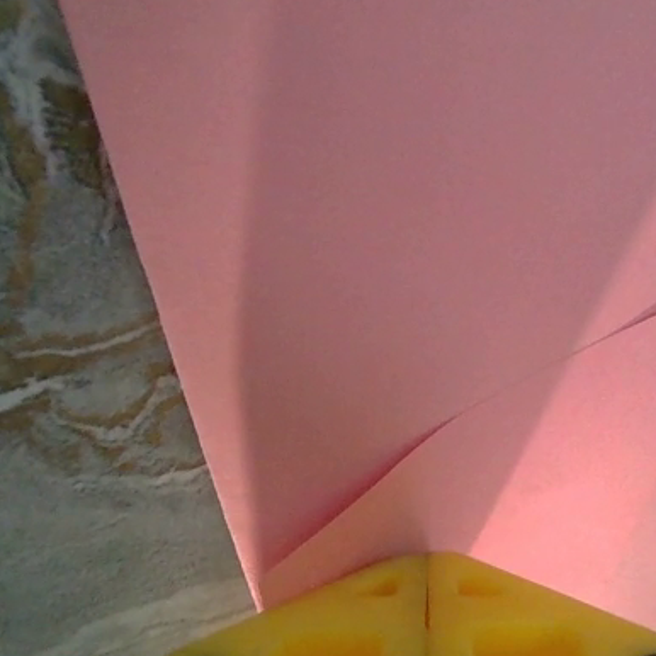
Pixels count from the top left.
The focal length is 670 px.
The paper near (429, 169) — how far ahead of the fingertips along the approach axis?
The paper near (429, 169): 1.0 centimeters.
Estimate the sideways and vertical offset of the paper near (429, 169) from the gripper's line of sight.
Translate 0.0 centimeters right and 5.6 centimeters up.
